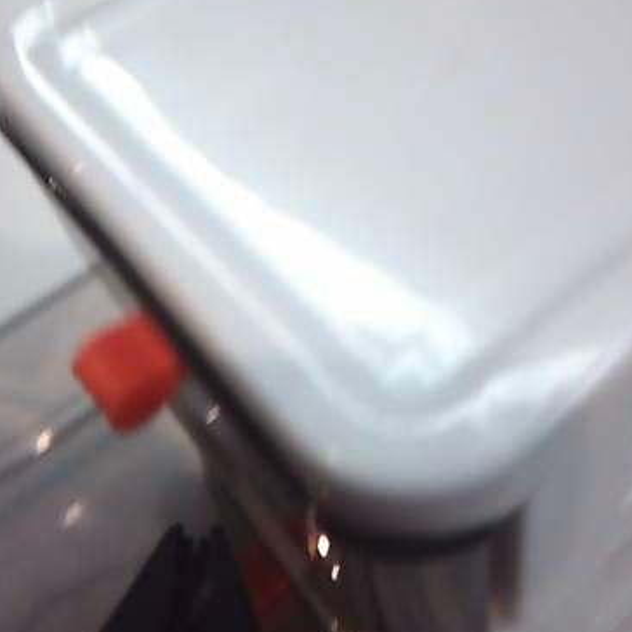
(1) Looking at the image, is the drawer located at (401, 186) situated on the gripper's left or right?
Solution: right
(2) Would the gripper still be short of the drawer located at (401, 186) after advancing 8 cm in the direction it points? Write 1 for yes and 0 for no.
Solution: 0
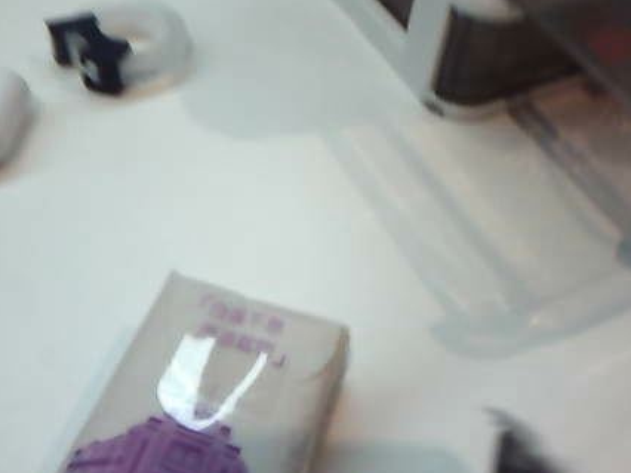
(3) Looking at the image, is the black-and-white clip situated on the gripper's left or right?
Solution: left
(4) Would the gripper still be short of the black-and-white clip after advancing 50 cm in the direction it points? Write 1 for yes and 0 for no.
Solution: 0
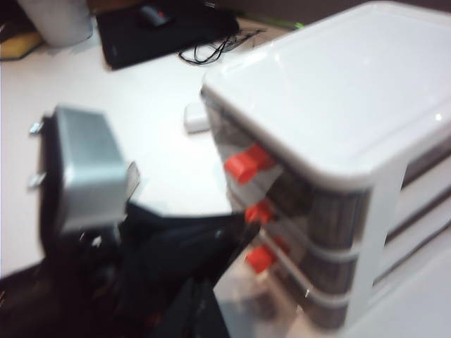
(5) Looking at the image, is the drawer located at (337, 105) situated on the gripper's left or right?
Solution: right
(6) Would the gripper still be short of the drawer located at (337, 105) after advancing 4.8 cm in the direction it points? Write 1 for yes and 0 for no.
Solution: 1
